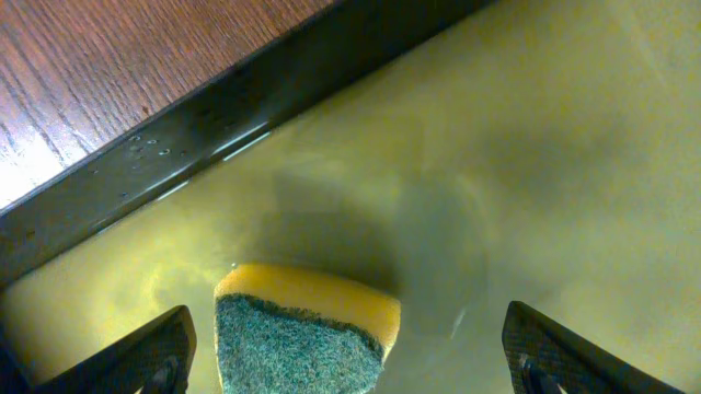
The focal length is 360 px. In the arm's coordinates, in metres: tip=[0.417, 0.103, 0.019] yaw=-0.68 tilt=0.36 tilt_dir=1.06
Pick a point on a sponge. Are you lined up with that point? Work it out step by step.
Sponge: pixel (308, 324)
Where the gripper would land: (347, 323)
Error right in the image ≈ -0.010 m
Error up in the image ≈ 0.000 m
Image right, in the arm's axes = (cos(yaw), sin(yaw)) = (cos(-0.68), sin(-0.68)) = (0.778, -0.629)
Image up, in the arm's axes = (-sin(yaw), cos(yaw)) = (0.629, 0.778)
Move = error right * image right + error up * image up = -0.010 * (0.778, -0.629) + 0.000 * (0.629, 0.778) = (-0.008, 0.006) m
Goal = tip + move = (0.417, 0.103) + (-0.008, 0.006) = (0.409, 0.109) m
Length of the move = sqrt((-0.008)^2 + 0.006^2) = 0.010 m
Lined up (within 0.02 m)? 0.010 < 0.02, so yes
